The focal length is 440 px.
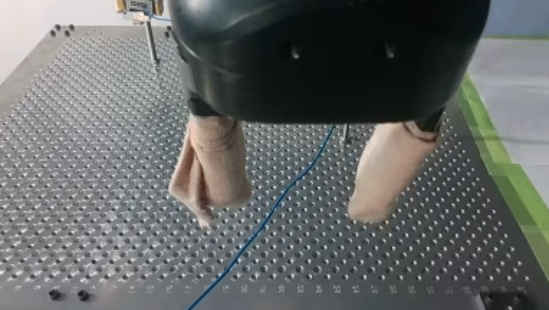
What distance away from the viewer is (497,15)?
1.04 m

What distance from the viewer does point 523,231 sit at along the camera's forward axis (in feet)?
1.73

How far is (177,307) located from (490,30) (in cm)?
91.8

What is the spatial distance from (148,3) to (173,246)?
1.419 feet

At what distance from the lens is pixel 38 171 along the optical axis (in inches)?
23.87

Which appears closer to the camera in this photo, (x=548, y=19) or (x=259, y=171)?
(x=259, y=171)

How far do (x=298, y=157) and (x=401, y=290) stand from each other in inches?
9.62

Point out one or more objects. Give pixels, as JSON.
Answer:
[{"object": "blue cable", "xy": [272, 210]}]

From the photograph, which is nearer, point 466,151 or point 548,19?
point 466,151

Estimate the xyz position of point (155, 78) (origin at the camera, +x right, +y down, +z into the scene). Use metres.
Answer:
(-0.217, -0.141, 0.806)

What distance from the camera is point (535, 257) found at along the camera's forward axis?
0.50 metres

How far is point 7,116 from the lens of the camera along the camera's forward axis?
705mm

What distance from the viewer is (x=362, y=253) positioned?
50.2 centimetres

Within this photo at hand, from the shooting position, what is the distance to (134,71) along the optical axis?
0.82 metres

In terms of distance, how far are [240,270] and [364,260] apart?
0.461ft

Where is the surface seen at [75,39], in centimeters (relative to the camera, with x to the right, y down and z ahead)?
(-41.3, -24.0, 92.0)

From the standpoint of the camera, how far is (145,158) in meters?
0.63

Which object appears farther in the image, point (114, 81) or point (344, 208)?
point (114, 81)
